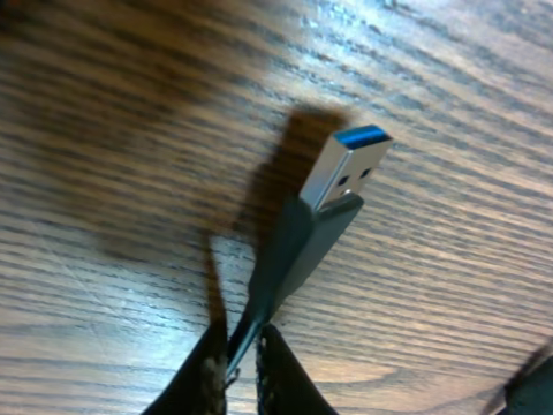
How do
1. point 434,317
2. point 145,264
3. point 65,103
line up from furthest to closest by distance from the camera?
point 434,317
point 145,264
point 65,103

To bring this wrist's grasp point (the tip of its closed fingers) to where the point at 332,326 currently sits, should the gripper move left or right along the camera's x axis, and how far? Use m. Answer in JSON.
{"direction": "right", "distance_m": 0.023}

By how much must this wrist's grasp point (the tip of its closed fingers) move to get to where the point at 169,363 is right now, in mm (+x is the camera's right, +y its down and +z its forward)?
(-20, 8, 3)

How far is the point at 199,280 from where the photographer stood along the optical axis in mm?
83

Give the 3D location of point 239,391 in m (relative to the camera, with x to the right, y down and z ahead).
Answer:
(-0.011, 0.054, 0.108)

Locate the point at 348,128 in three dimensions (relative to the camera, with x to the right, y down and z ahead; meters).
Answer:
(0.013, -0.014, 0.068)

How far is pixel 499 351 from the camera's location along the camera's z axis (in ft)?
0.37

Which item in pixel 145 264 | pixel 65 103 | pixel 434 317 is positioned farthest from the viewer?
pixel 434 317

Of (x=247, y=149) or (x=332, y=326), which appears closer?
(x=247, y=149)

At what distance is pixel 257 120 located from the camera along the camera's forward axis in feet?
0.21

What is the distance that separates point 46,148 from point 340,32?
0.05 metres

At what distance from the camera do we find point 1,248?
7.1 cm

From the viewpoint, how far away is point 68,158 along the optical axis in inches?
2.51

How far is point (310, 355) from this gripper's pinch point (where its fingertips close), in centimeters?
2.1

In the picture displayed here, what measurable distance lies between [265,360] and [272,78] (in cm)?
5.2

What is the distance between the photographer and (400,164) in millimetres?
74

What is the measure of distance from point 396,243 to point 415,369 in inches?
2.00

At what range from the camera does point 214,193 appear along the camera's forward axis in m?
0.07

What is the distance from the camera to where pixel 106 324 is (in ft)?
0.29

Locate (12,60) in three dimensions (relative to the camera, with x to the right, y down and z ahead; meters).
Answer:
(-0.041, -0.023, 0.054)

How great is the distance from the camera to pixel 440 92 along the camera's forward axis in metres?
0.07

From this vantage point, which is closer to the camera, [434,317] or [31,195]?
[31,195]

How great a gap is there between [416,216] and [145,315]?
6.5 centimetres

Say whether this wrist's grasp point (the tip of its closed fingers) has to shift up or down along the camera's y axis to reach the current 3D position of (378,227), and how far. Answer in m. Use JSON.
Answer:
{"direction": "up", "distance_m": 0.030}

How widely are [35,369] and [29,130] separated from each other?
0.222 feet

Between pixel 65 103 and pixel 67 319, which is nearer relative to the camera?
pixel 65 103

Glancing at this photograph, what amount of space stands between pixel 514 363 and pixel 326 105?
0.342 ft
